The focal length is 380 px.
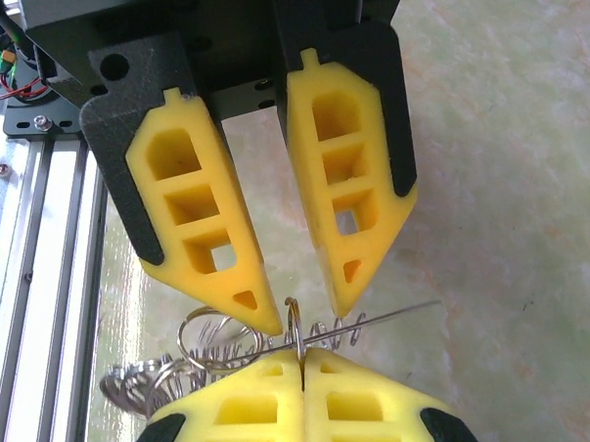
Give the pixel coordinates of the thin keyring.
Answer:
(295, 327)

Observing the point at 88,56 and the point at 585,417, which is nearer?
the point at 88,56

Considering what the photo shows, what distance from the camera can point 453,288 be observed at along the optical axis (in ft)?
0.998

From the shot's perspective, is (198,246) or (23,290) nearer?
(198,246)

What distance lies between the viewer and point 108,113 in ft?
0.273

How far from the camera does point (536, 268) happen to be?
1.030ft

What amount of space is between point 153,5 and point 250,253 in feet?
0.193

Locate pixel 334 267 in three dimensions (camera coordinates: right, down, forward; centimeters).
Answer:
(1.0, 1.2, 9.5)

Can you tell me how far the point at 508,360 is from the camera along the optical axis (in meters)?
0.287

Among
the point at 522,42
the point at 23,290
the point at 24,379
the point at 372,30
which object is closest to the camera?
the point at 372,30

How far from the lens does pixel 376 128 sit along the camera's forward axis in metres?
0.090

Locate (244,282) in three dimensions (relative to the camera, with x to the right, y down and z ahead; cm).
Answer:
(-1.2, 1.5, 9.3)

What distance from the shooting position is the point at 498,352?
28.8 cm

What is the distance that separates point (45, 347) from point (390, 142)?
0.965 ft

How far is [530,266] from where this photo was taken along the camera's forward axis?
0.314m

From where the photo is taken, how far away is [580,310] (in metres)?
0.303

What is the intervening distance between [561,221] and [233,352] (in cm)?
30.0

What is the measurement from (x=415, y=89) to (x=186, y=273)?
1.137 feet
